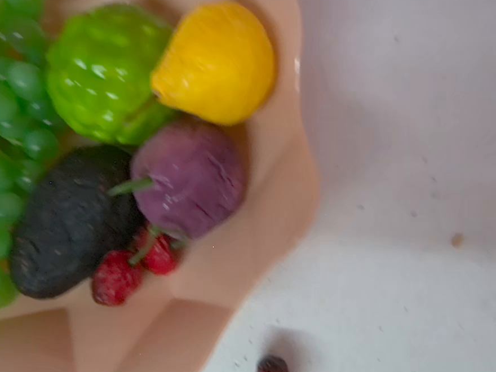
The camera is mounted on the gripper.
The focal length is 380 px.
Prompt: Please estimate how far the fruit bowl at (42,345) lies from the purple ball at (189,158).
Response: About 0.123 m

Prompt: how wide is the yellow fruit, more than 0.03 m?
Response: Yep

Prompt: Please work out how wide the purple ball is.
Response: About 0.056 m

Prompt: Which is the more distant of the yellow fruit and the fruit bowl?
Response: The fruit bowl

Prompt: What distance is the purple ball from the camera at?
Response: About 0.180 m

